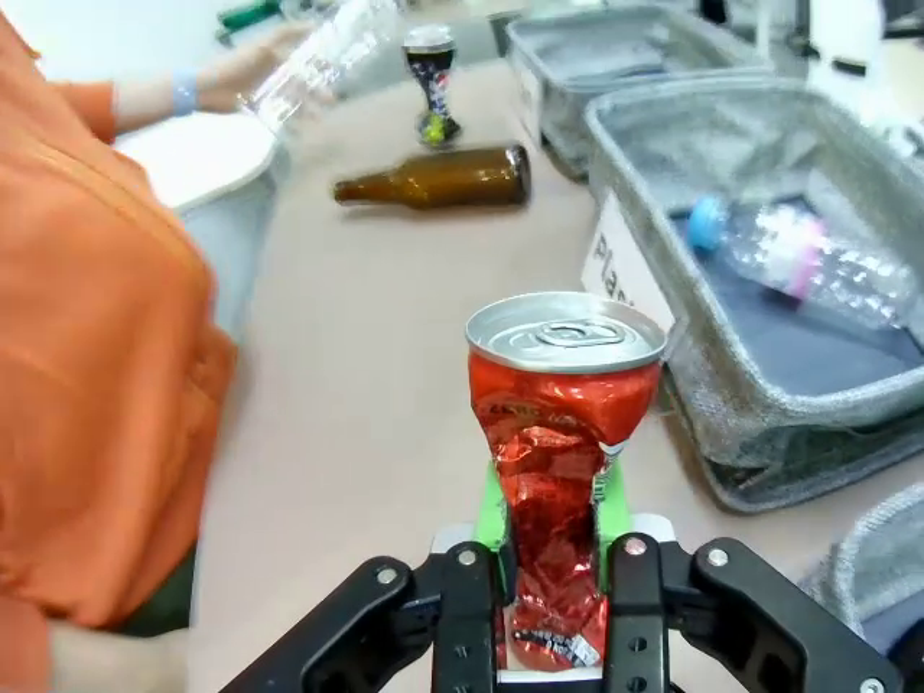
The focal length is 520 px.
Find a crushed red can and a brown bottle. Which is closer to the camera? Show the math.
Crushed red can: pixel (563, 361), depth ≈ 11.5 cm
Brown bottle: pixel (469, 176), depth ≈ 43.9 cm
Depths: 11.5 < 43.9
Answer: crushed red can
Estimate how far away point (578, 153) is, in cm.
44.2
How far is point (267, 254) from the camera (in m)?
0.512
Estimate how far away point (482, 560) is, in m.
0.105
